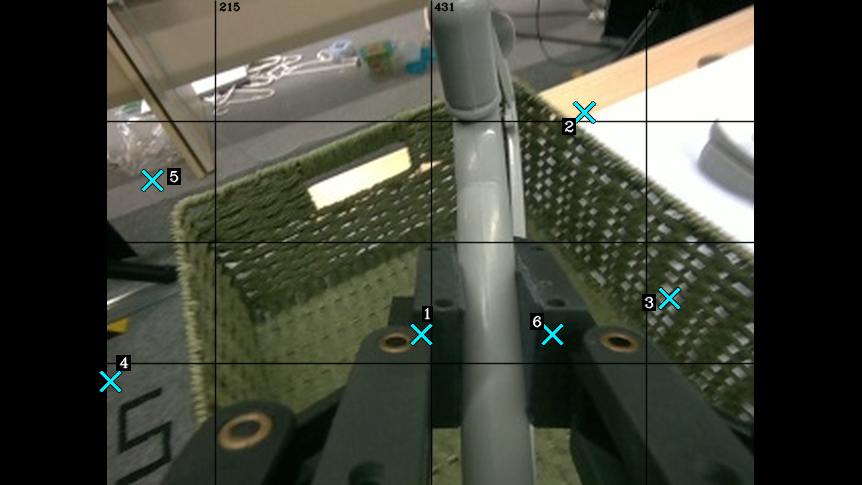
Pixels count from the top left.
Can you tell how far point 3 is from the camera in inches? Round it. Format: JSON {"result_in": 10}
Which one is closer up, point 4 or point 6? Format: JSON {"result": "point 6"}
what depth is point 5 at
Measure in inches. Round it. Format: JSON {"result_in": 58}
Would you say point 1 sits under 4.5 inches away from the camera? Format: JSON {"result": true}
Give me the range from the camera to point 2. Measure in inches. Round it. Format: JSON {"result_in": 20}
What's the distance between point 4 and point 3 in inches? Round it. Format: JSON {"result_in": 43}
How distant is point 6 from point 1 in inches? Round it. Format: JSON {"result_in": 1}
